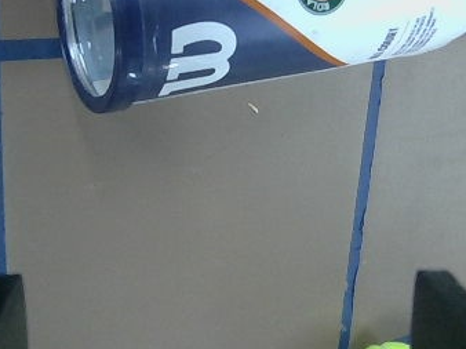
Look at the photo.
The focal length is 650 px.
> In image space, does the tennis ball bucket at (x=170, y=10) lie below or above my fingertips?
Above.
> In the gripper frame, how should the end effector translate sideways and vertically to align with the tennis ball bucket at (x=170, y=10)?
Left by 0.014 m, then up by 0.064 m.
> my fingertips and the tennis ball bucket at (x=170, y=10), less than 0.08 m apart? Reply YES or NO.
NO.
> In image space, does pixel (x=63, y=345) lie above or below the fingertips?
Below.
